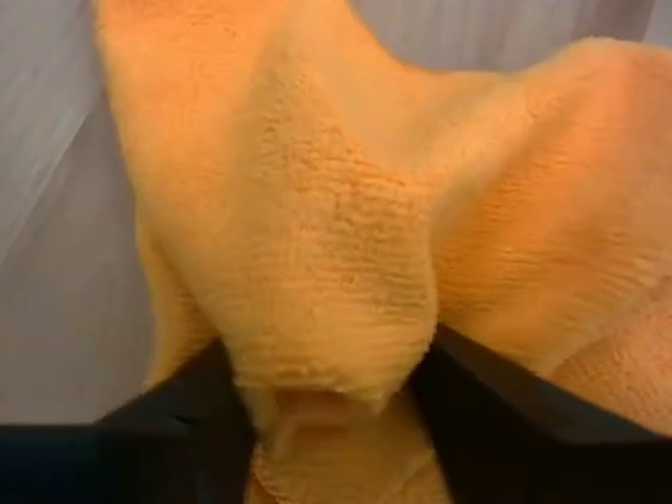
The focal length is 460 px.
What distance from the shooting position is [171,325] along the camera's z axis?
3.64 inches

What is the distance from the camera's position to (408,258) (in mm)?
79

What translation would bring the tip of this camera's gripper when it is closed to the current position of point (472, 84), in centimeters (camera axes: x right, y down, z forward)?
(3.2, -6.1, 0.7)

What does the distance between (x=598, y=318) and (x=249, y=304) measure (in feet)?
0.234

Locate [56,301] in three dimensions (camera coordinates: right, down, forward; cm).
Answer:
(-6.1, 1.1, 9.4)

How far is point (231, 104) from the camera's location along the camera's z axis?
0.093 metres

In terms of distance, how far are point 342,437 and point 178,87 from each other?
8.2cm

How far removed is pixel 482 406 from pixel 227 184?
0.195ft

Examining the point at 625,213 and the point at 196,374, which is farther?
the point at 625,213

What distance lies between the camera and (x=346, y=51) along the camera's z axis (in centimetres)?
11.0

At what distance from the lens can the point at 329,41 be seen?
0.105 metres

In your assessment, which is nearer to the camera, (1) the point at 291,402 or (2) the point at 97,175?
(1) the point at 291,402

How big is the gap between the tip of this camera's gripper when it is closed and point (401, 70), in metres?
0.069

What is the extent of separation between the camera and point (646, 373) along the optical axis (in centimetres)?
9.8

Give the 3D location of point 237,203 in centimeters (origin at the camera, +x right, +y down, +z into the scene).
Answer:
(-1.8, -0.9, 8.3)

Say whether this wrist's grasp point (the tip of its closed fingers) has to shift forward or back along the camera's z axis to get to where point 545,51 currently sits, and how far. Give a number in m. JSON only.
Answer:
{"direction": "forward", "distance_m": 0.032}

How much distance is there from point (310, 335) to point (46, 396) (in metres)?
0.062

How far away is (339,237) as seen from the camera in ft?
0.254

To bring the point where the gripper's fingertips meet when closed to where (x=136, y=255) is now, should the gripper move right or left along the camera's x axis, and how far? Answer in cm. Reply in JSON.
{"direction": "left", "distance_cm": 4.8}

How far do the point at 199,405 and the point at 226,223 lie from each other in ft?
0.112

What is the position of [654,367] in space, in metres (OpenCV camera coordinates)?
(0.066, 0.024, 0.098)

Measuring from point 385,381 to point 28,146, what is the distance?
0.299 feet

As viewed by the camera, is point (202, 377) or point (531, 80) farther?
point (531, 80)

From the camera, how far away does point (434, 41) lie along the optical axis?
130 millimetres

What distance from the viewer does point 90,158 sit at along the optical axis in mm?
99
